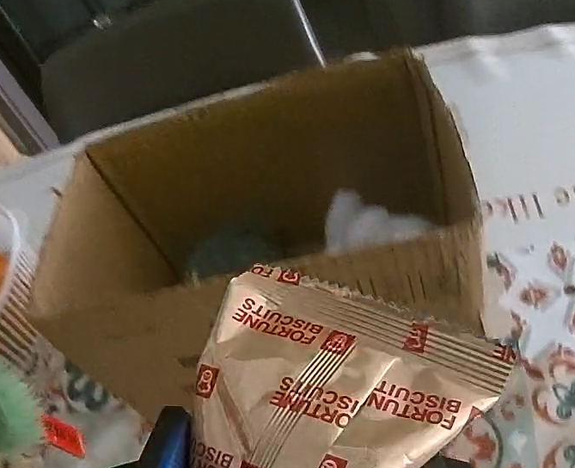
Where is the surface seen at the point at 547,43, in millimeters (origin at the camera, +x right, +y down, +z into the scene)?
(281, -213, 503)

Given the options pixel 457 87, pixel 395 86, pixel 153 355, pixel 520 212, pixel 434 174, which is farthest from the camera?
pixel 457 87

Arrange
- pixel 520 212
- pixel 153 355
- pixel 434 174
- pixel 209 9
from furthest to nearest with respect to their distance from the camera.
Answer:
1. pixel 209 9
2. pixel 520 212
3. pixel 434 174
4. pixel 153 355

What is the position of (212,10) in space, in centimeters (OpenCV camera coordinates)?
(-8.6, -26.2, 57.9)

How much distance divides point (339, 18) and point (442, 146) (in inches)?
78.34

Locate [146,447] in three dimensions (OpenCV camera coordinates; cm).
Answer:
(-2.8, 4.1, 9.4)

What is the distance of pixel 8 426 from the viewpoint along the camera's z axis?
5.53 inches

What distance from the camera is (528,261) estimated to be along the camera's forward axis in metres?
0.35

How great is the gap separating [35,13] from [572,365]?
1709 mm

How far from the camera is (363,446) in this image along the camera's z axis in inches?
3.42

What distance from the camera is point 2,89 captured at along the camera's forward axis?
61.14 inches

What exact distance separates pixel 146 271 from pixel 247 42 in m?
0.33

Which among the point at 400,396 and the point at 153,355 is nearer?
the point at 400,396

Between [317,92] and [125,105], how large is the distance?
412 mm

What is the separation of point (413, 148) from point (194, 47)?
1.192 feet

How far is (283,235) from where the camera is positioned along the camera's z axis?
409 mm

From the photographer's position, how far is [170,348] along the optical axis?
10.40 inches

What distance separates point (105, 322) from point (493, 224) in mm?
286

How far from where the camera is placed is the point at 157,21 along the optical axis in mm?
593

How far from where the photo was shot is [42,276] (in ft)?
0.90

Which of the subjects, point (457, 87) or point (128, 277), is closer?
point (128, 277)

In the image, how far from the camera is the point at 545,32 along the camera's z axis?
512 mm
